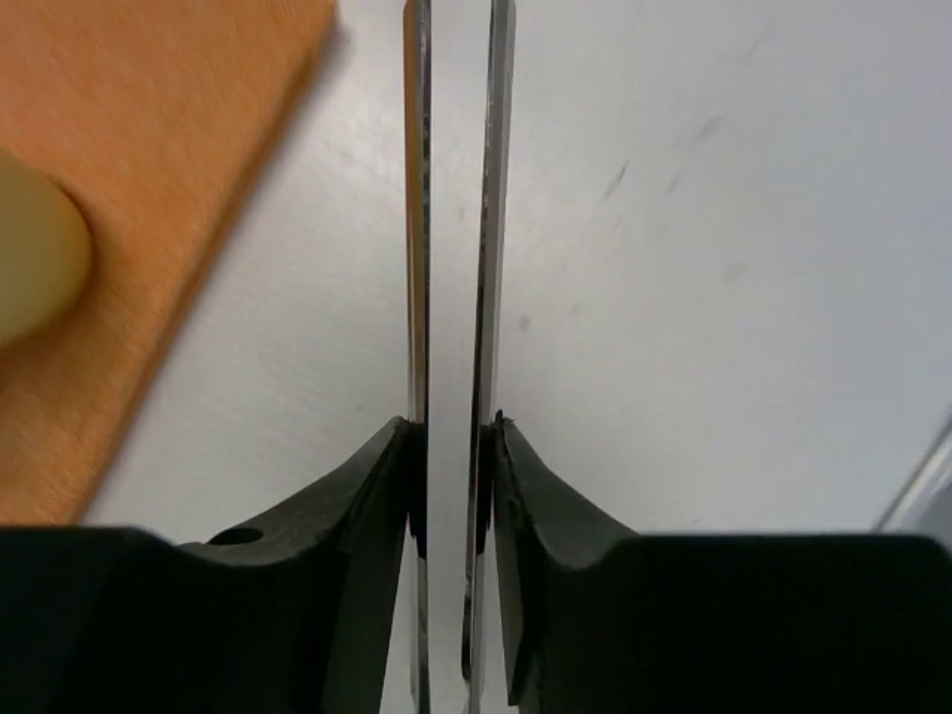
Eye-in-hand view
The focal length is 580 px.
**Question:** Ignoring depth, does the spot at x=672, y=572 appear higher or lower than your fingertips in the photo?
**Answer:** Lower

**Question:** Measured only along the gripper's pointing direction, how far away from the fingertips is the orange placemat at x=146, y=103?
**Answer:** 5.0 in

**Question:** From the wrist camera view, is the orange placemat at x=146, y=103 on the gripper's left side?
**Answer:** Yes

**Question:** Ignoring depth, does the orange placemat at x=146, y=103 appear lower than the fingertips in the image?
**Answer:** No

